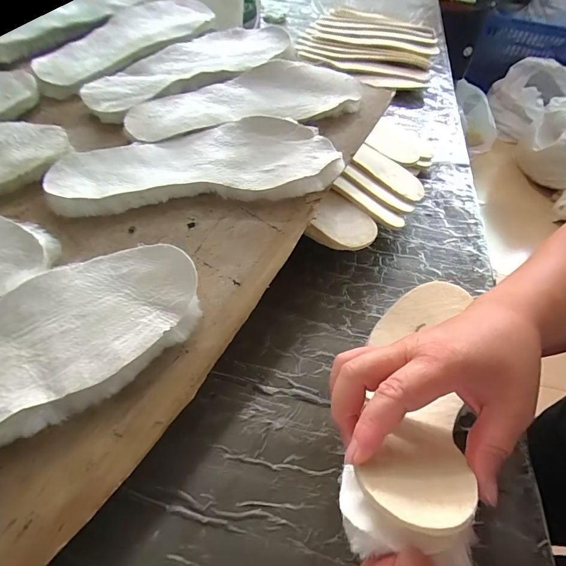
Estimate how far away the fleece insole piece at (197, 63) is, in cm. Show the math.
Opposite edges: (88, 108), (282, 27)
Actual span ≈ 25.3 cm
Span in the image = √((282 − 88)² + (108 − 27)²) = 210 px
Focal length ≈ 360 px
Distance from the camera = focal length × actual span / span in the image = 360 × 25.3 / 210 = 43.4 cm
